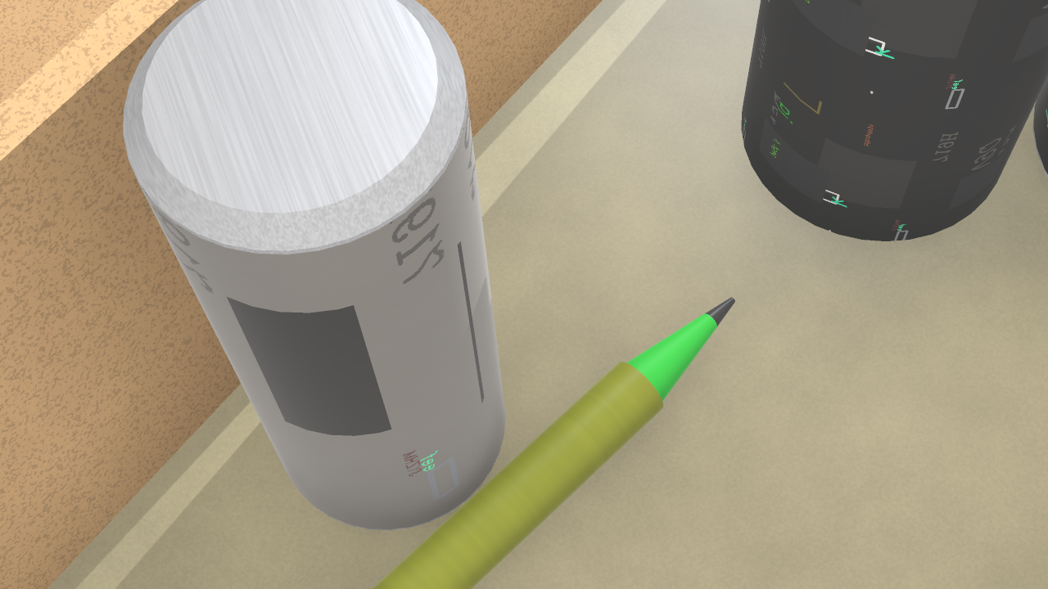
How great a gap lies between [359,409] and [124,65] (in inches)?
2.86

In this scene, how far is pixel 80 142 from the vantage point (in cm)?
24.2

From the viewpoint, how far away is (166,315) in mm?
295

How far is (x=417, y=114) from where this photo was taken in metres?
0.21

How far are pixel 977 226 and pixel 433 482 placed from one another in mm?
153

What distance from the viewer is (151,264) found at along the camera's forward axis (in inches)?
11.04

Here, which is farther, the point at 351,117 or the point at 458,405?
the point at 458,405

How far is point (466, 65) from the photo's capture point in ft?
1.13

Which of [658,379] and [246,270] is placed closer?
[246,270]

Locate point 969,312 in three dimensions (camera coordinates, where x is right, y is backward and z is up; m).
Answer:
(0.107, -0.342, -0.004)

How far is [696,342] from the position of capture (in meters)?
0.33

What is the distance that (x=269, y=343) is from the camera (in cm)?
23.6

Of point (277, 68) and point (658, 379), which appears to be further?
point (658, 379)

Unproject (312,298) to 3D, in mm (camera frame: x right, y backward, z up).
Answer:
(-33, -219, -1)

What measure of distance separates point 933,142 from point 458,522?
132mm

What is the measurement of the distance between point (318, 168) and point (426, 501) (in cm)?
11.7

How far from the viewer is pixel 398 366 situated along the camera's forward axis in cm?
24.8
